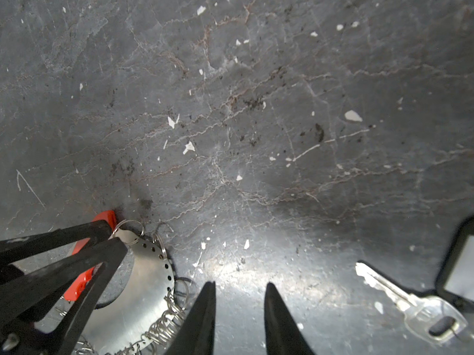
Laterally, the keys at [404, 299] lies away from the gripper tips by nine centimetres to the right.
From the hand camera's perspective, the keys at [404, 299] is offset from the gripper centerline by two centimetres down.
